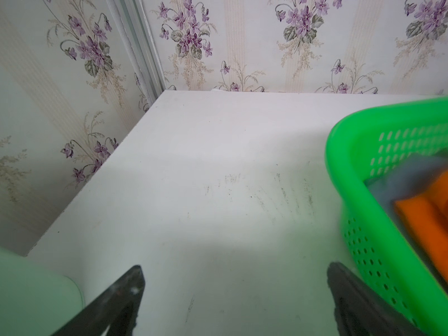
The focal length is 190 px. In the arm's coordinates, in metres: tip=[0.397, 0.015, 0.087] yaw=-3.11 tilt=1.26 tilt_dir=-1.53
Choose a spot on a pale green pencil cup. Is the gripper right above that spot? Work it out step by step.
Pale green pencil cup: pixel (16, 290)
Going straight down, the gripper lands at: (242, 308)
Error right in the image ≈ -0.144 m
Error up in the image ≈ 0.002 m
Image right, in the arm's axes = (cos(yaw), sin(yaw)) = (cos(-3.11), sin(-3.11)) = (-1.000, -0.032)
Image up, in the arm's axes = (-sin(yaw), cos(yaw)) = (0.032, -1.000)
Move = error right · image right + error up · image up = -0.144 · (-1.000, -0.032) + 0.002 · (0.032, -1.000) = (0.144, 0.003) m
New position = tip + move = (0.397, 0.015) + (0.144, 0.003) = (0.541, 0.018) m
Length of the move = √(0.144² + 0.003²) = 0.144 m
Lined up (within 0.02 m)? 0.144 ≥ 0.02, so no
